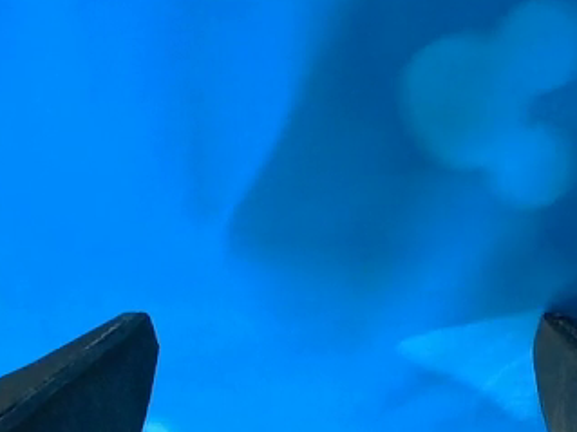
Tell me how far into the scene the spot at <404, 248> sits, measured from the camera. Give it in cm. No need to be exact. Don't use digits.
fourteen centimetres

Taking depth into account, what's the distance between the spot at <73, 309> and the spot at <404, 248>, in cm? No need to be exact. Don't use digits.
ten centimetres

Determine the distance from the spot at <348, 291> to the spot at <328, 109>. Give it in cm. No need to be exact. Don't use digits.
four centimetres

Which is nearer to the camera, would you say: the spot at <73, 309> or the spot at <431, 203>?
the spot at <431, 203>

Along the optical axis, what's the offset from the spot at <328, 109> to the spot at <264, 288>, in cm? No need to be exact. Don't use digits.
three centimetres

